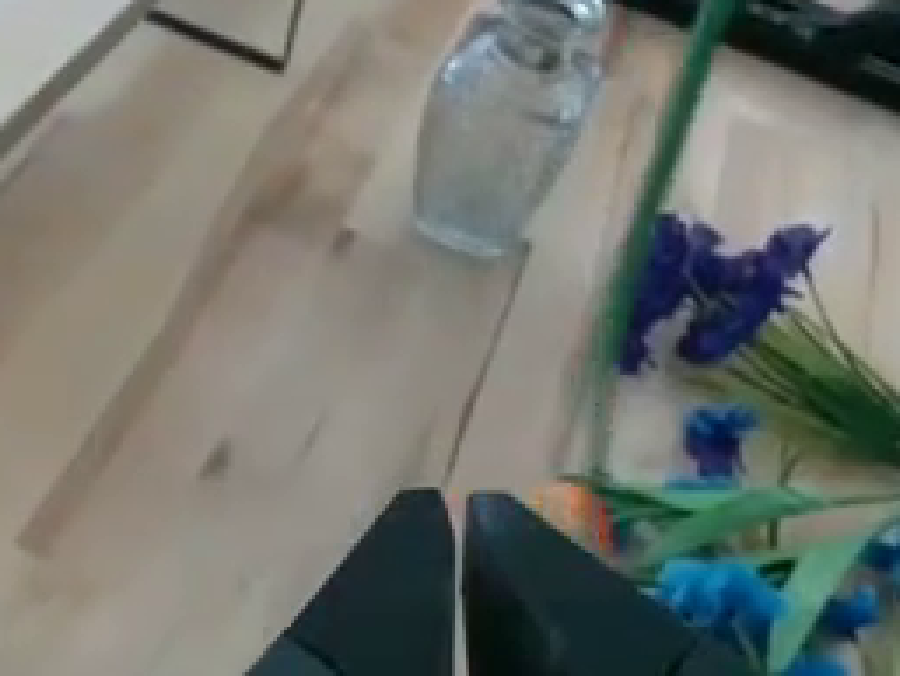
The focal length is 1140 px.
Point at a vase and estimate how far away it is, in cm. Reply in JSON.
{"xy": [523, 71], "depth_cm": 45.3}
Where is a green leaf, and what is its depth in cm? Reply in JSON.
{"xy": [824, 565], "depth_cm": 39.9}
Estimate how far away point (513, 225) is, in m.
0.48
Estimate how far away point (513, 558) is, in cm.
8.9
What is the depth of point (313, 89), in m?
0.53
